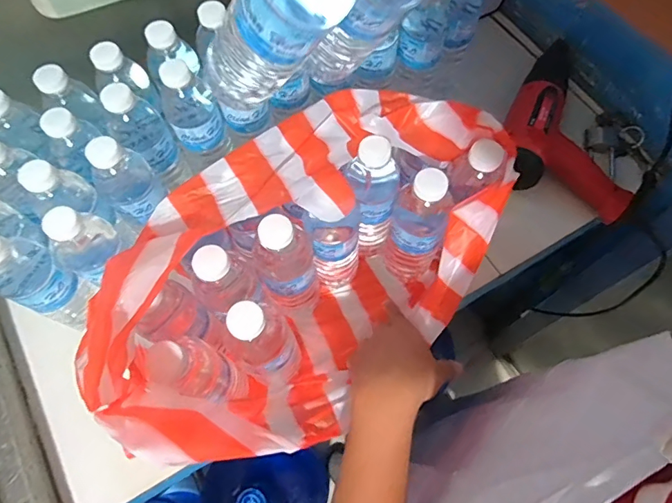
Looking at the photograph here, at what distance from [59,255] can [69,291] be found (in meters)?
0.04

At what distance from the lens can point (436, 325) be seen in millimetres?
451

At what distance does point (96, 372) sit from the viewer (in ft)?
0.95

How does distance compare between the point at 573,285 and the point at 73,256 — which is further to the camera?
the point at 573,285

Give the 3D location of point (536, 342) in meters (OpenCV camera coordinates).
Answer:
(0.604, 0.274, 1.379)

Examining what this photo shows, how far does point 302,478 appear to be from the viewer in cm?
91.9

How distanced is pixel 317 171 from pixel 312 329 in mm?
234

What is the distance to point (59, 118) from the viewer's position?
459 millimetres

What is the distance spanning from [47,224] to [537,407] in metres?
0.44

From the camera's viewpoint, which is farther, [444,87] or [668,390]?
[444,87]

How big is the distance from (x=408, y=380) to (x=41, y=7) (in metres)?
0.52

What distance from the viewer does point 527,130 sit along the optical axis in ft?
2.00

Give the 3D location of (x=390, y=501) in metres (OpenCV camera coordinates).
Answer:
(0.040, 0.182, 0.332)

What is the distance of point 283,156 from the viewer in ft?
1.42

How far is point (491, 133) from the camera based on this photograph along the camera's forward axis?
17.44 inches

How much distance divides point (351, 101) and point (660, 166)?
50.1 centimetres

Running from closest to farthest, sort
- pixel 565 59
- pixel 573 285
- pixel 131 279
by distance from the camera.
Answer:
pixel 131 279
pixel 565 59
pixel 573 285

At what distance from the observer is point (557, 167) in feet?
2.05

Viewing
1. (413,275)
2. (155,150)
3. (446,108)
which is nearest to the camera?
(446,108)

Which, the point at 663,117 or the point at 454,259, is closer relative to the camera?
the point at 454,259

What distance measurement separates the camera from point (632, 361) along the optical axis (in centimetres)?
29.1

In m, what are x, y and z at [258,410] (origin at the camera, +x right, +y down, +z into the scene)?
(-0.072, 0.147, 0.421)

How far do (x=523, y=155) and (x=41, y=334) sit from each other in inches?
26.63
